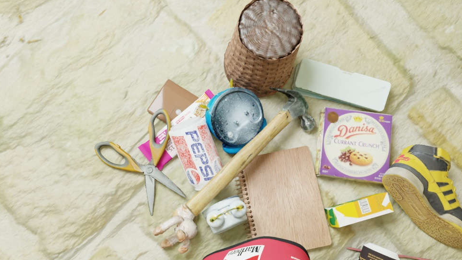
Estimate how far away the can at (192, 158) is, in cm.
88.6
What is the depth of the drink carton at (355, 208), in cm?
89.6
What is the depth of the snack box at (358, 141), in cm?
92.3
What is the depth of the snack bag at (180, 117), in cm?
92.7
